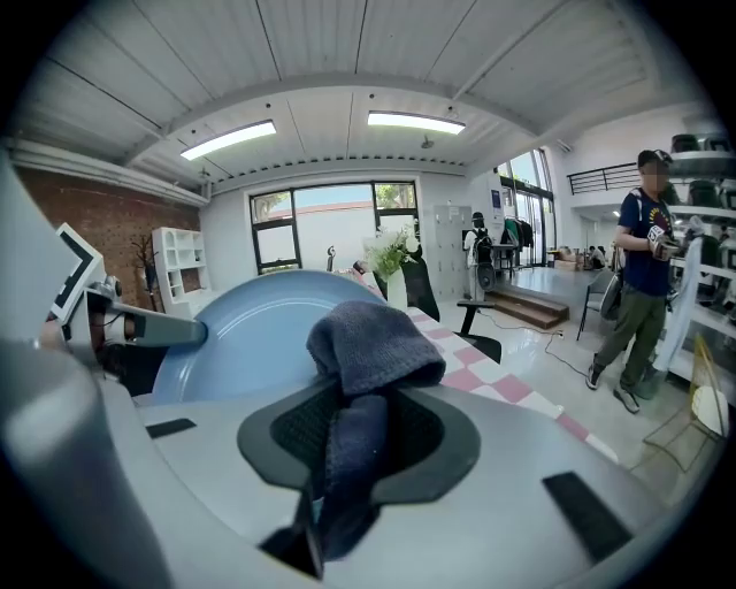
Question: the cloth at (x=370, y=344) or pixel (x=465, y=196) nearer to camera
Answer: The cloth at (x=370, y=344) and pixel (x=465, y=196) differ in depth, and the closer of them is the cloth at (x=370, y=344).

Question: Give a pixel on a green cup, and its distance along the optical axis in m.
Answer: I can't spot any green cup.

